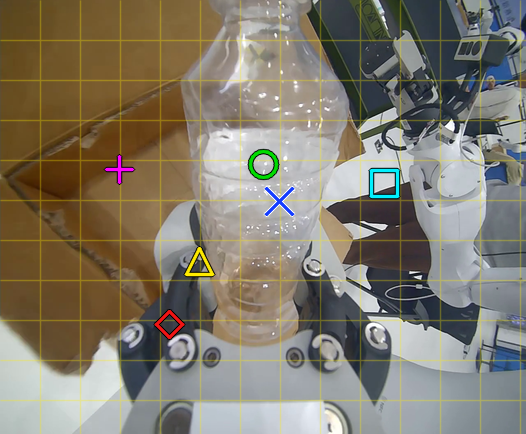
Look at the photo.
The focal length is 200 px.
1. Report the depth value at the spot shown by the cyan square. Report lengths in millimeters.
Estimated at 1981 mm.
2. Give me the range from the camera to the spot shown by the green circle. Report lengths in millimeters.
I'd say 75 mm.
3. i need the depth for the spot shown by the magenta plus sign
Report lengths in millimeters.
Somewhere near 342 mm.
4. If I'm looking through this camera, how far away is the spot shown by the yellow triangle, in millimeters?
Looks like 91 mm.
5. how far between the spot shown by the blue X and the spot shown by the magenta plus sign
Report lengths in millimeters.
Roughly 373 mm in a straight line.
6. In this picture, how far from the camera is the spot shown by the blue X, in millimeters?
Roughly 82 mm from the viewpoint.
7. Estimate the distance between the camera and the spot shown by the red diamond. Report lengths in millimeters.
67 mm, roughly.
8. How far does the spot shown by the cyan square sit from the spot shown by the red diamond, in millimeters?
They're about 2380 mm apart.
